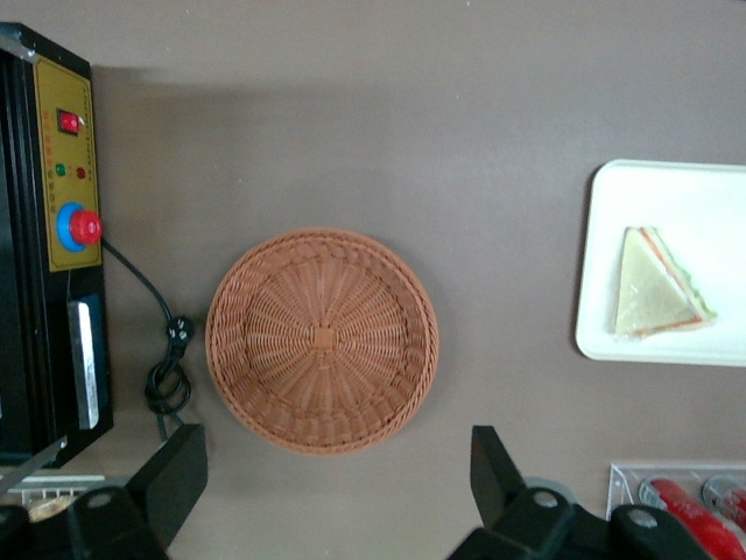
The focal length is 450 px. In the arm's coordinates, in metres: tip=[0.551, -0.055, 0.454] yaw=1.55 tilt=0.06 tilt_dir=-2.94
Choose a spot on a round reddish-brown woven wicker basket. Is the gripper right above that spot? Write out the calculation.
Round reddish-brown woven wicker basket: pixel (322, 327)
Where the gripper would land: (369, 290)
Error right in the picture ≈ -0.064 m
Error up in the picture ≈ -0.049 m
Picture right, in the arm's axes = (cos(yaw), sin(yaw)) = (cos(1.55), sin(1.55)) = (0.021, 1.000)
Picture up, in the arm's axes = (-sin(yaw), cos(yaw)) = (-1.000, 0.021)
Move = error right × picture right + error up × picture up = -0.064 × (0.021, 1.000) + (-0.049) × (-1.000, 0.021) = (0.048, -0.065) m
New position = tip + move = (0.551, -0.055) + (0.048, -0.065) = (0.599, -0.120) m
Length of the move = √(0.048² + (-0.065)²) = 0.081 m
Lined up (within 0.02 m)? 0.081 ≥ 0.02, so no
